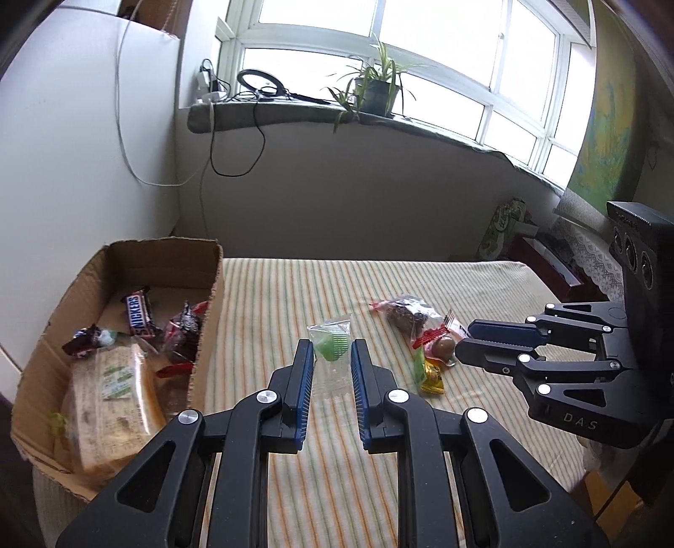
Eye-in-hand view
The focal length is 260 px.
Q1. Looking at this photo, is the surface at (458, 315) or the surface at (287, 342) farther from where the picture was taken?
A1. the surface at (458, 315)

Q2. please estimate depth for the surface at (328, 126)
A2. 57.5 centimetres

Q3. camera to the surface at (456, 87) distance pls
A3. 111.9 centimetres

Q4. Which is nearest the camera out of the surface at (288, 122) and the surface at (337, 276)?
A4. the surface at (337, 276)

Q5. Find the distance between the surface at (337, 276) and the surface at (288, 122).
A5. 45.7 centimetres

